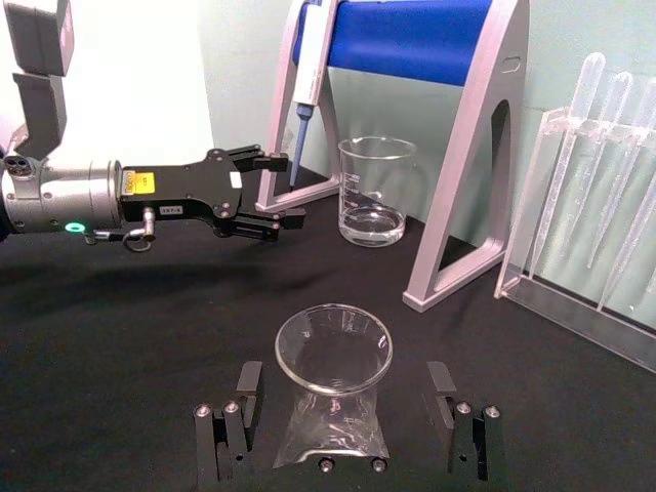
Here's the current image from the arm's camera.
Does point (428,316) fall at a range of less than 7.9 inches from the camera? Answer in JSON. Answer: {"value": false}
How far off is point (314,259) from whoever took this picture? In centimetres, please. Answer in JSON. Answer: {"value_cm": 47.7}
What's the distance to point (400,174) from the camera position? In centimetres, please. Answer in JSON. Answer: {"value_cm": 46.2}
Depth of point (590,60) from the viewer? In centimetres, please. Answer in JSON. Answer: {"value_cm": 30.3}
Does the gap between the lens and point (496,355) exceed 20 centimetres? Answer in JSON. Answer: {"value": true}
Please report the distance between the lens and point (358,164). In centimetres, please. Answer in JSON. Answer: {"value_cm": 45.4}
